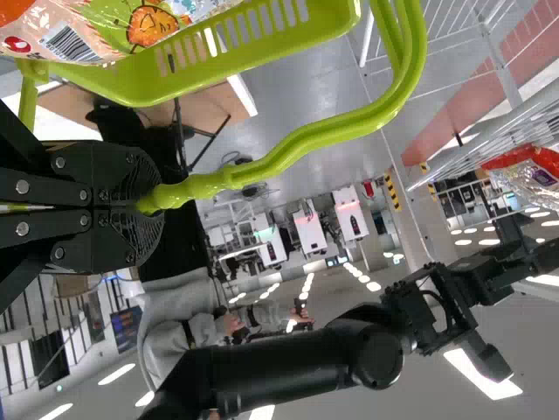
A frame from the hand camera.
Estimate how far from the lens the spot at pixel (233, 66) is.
39.0 cm

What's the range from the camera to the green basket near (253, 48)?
38.0 cm

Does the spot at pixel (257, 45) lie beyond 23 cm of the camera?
yep

